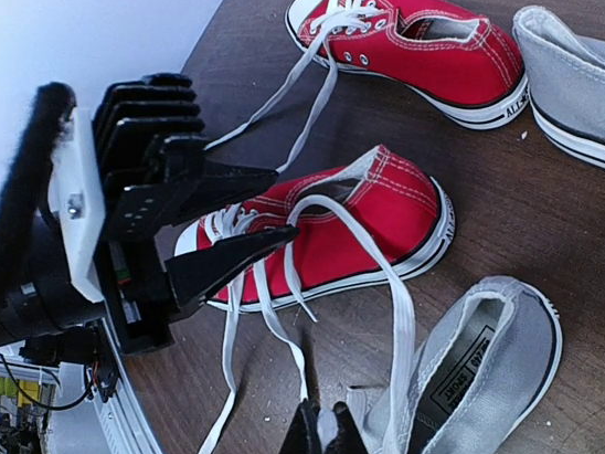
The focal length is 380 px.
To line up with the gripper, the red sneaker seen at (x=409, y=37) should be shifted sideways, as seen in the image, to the left.
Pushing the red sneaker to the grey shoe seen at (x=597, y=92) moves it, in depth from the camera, closer
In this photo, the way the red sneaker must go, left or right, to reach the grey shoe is right.
